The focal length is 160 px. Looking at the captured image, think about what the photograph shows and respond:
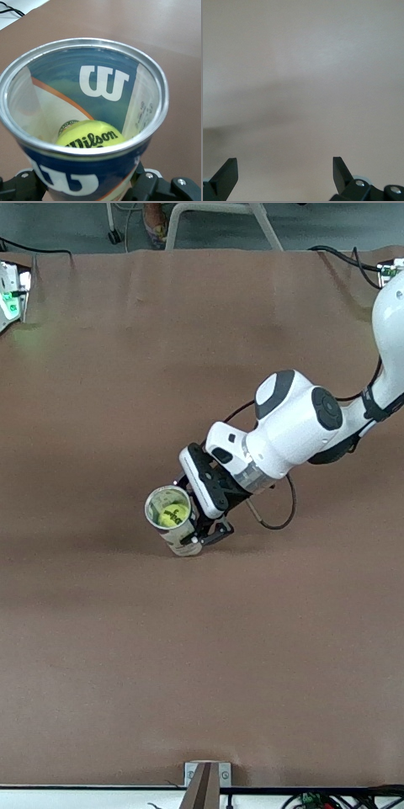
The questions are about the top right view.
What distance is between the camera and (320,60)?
0.523m

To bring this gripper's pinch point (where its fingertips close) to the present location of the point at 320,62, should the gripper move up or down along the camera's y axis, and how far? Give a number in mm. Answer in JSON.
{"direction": "up", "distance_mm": 182}

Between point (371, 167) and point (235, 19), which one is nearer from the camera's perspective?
point (235, 19)

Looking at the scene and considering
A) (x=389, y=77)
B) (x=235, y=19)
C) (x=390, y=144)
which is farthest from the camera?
(x=390, y=144)

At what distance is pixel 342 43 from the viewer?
1.686ft

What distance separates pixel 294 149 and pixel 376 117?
30.6cm

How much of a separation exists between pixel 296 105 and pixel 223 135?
28.5 cm

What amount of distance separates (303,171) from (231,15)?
1.916 feet

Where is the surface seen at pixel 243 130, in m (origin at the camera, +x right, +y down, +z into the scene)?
(-0.215, 0.105, 0.565)

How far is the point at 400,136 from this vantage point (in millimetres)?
576

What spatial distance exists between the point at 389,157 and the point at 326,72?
38.1cm

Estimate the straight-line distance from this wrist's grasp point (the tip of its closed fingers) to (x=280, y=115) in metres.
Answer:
0.398

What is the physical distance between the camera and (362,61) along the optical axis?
52.6cm

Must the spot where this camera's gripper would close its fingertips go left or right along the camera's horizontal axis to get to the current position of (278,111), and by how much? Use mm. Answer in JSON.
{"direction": "left", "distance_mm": 69}

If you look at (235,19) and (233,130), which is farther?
(233,130)

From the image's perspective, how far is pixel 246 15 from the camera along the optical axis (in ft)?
1.621

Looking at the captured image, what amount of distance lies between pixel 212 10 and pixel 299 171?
2.026 feet

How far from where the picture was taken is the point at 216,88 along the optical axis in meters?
0.535

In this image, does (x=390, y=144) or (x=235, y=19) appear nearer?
(x=235, y=19)

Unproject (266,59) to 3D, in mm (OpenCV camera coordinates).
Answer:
(-120, -132, 520)

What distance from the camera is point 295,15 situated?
49.6 cm

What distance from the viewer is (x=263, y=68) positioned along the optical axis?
525 mm

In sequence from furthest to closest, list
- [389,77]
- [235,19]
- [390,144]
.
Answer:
[390,144] → [389,77] → [235,19]

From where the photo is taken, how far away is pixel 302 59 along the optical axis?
0.522 metres

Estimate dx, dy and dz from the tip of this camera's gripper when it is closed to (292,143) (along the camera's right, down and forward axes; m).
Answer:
(-0.020, 0.093, 0.414)

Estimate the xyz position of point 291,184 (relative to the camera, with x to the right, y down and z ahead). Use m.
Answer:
(-0.044, 0.316, 0.607)

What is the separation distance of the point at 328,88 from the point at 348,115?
0.120m
